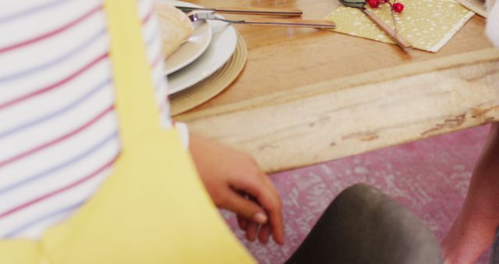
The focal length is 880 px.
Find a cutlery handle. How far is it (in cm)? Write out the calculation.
Position in the image: (247, 11)
Opposite edges: (175, 6), (302, 12)
Size in the image = sqrt((302 - 175)**2 + (12 - 6)**2) = 127 px
Real size ~ 17.2 cm
Depth = focal length * real size / size in the image = 880 * 17.2 / 127 = 119.2 cm
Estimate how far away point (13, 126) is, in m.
0.795
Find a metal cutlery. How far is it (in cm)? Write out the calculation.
Position in the image: (266, 22)
Opposite edges: (188, 16), (334, 25)
Size in the image = sqrt((334 - 188)**2 + (25 - 16)**2) = 146 px
Real size ~ 19.3 cm
Depth = focal length * real size / size in the image = 880 * 19.3 / 146 = 116.3 cm
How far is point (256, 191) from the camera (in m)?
0.922
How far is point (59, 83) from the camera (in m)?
0.803
